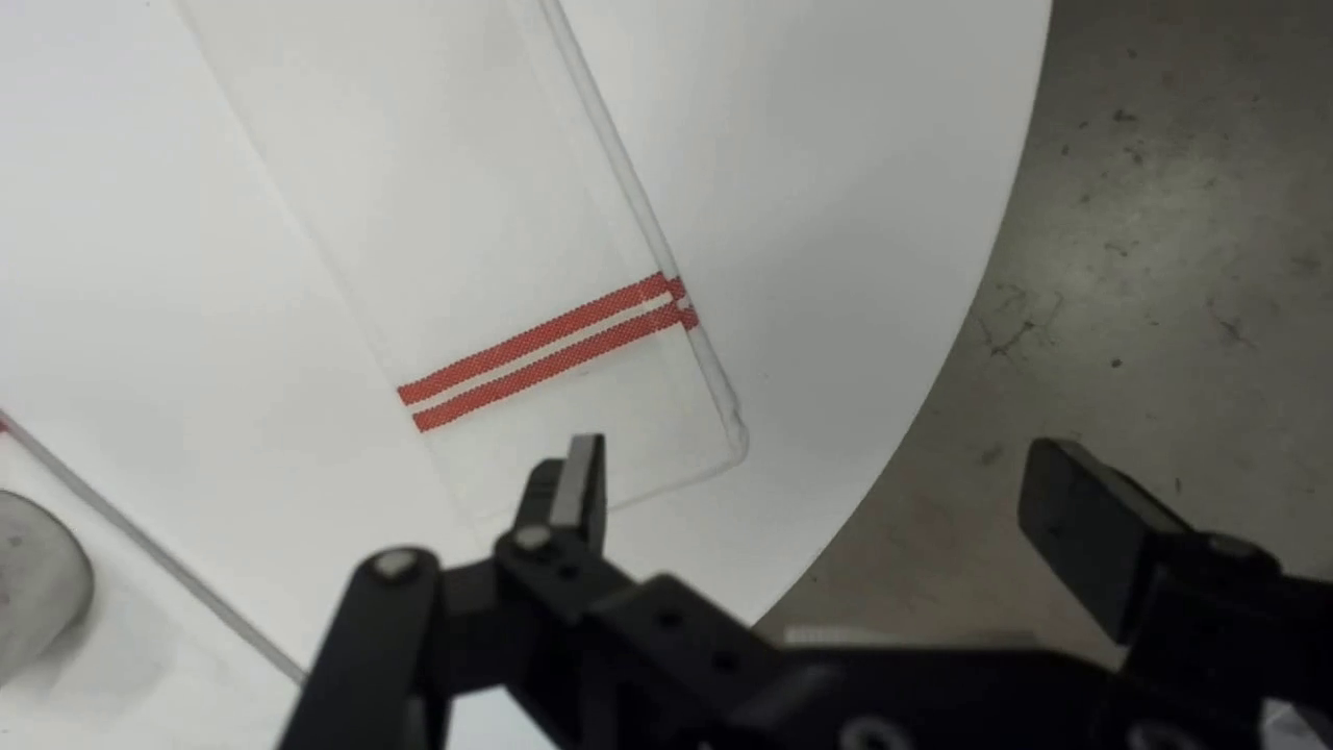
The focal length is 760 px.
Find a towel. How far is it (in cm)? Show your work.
Pixel: (418, 176)
Edges: (345, 291), (619, 147)
Apparent size = sqrt((619 - 345)^2 + (291 - 147)^2) = 310 px
True size: about 13.8 cm
Depth = focal length * true size / apparent size = 760 * 13.8 / 310 = 33.8 cm
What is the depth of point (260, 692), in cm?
40.0
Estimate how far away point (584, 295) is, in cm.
34.2
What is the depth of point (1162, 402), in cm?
124.8
